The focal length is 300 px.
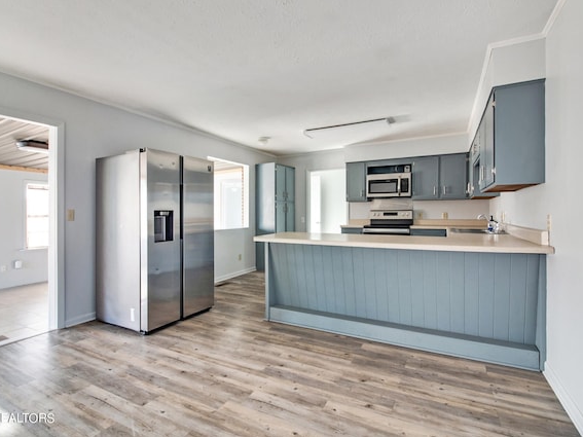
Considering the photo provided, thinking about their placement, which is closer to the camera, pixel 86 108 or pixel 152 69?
pixel 152 69

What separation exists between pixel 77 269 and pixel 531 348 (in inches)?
166

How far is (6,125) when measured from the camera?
11.6ft

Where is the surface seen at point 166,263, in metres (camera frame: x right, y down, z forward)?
(-1.35, 0.48, 3.24)

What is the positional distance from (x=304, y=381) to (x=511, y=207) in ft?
8.90

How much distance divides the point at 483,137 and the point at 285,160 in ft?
14.7

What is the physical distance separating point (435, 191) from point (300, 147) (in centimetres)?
259

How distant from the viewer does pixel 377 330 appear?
277cm

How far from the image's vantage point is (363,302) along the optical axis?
293 centimetres

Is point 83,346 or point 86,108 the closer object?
point 83,346

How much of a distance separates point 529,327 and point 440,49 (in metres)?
2.27

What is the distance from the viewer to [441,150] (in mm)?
5163

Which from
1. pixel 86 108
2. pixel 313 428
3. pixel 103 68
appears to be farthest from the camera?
pixel 86 108

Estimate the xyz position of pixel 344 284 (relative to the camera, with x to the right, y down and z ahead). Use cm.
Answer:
(53, 65, 300)

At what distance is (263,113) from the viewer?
3.94m

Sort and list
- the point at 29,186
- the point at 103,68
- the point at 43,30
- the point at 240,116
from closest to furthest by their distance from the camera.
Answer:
the point at 43,30
the point at 103,68
the point at 240,116
the point at 29,186

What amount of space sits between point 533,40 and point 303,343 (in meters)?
3.03

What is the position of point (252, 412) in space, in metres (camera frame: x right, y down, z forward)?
(-0.23, 1.16, 1.81)

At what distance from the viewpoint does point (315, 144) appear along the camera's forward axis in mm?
5715

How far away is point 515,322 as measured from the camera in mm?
2331

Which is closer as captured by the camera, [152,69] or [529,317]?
[529,317]

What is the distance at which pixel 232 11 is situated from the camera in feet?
6.35

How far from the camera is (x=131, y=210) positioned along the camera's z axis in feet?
10.1
